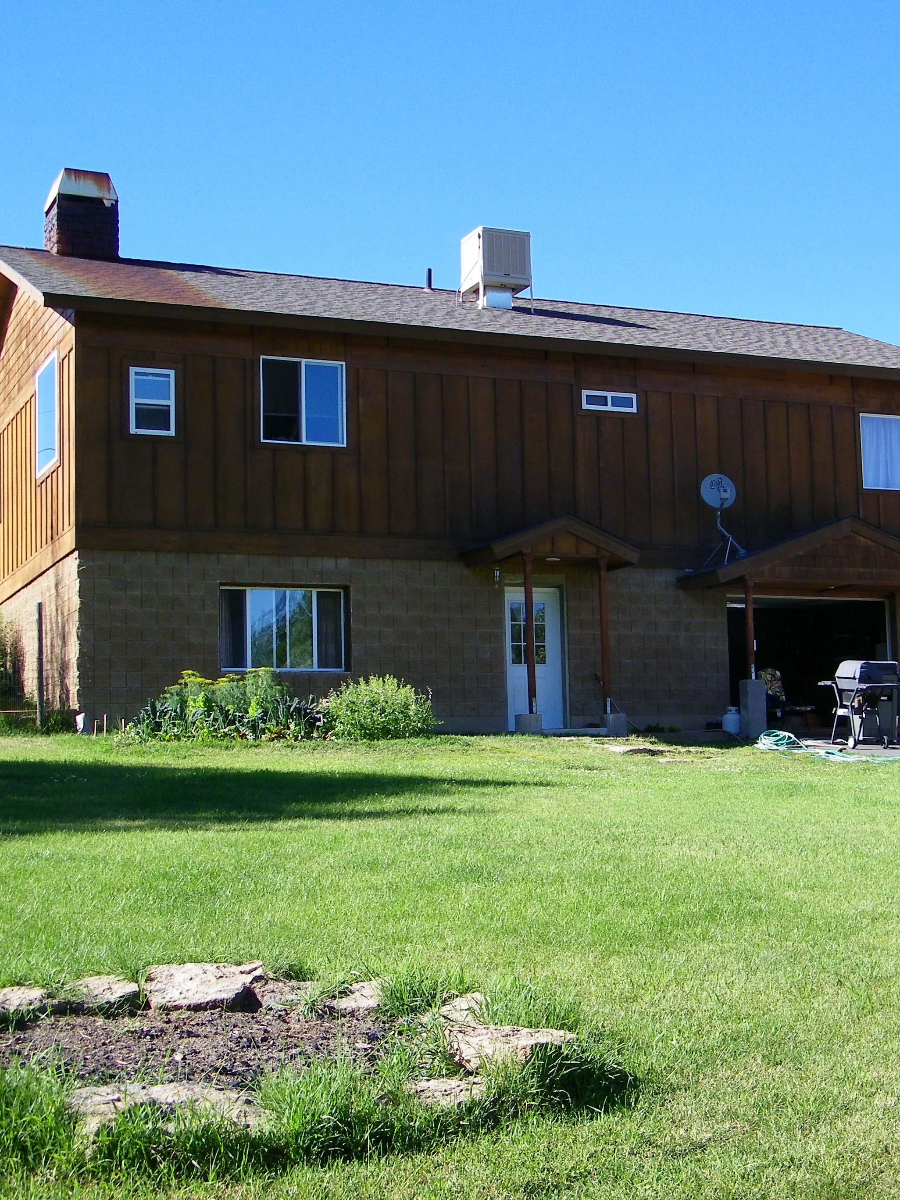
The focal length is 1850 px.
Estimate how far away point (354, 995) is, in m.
7.147
